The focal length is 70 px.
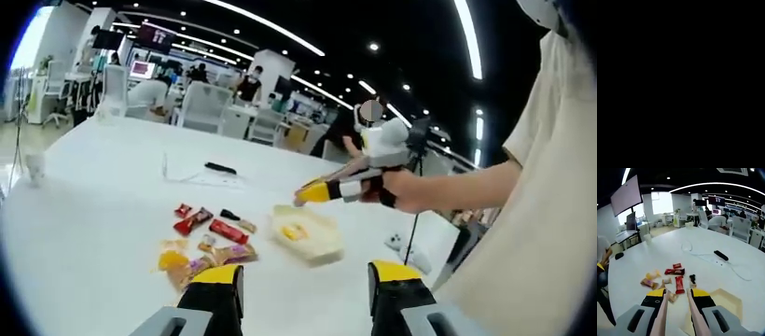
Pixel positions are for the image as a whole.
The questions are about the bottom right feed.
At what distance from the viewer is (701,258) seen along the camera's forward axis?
17.32 inches

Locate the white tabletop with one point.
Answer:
[747, 262]

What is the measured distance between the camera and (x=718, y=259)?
0.41 m

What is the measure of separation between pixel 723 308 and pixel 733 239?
0.84 metres

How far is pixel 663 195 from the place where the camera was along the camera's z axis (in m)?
4.07

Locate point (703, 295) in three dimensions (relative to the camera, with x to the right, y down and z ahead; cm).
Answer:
(3.0, 5.6, 8.1)

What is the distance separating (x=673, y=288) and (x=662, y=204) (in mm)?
5497

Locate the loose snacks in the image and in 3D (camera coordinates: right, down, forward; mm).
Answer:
(679, 285), at (-4, 134, 277)

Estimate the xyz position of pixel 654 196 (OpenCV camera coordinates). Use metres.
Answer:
(-1.748, -3.771, 3.721)

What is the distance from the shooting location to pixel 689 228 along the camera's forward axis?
0.99 metres

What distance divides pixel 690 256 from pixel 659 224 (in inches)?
183.42

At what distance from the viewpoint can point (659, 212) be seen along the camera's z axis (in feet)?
14.62

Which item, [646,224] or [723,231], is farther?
[646,224]

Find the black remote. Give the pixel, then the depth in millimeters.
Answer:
(721, 255), 429 millimeters

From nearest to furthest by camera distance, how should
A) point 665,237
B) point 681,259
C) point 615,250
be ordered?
point 681,259, point 665,237, point 615,250

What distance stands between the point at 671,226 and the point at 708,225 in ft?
10.38

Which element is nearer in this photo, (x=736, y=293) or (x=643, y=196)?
(x=736, y=293)

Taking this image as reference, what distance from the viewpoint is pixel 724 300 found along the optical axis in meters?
0.20

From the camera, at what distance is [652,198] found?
3750 mm

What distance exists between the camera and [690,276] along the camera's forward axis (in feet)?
1.06
